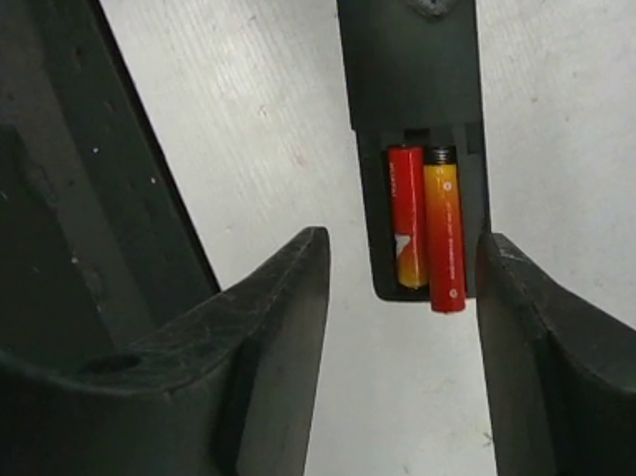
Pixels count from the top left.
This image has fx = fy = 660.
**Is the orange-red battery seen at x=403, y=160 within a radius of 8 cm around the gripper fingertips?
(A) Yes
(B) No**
A

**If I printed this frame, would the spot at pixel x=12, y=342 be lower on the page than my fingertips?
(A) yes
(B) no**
A

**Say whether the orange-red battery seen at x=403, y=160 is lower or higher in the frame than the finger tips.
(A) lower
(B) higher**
B

